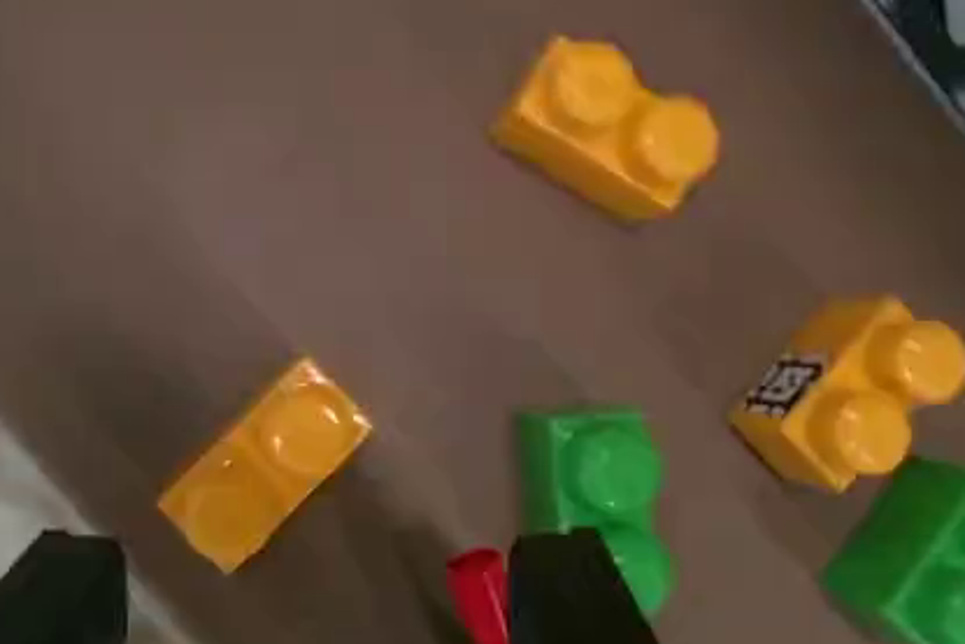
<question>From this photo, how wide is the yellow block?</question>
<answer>32 mm</answer>
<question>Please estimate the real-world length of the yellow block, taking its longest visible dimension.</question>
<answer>60 mm</answer>
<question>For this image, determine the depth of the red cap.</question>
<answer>257 mm</answer>
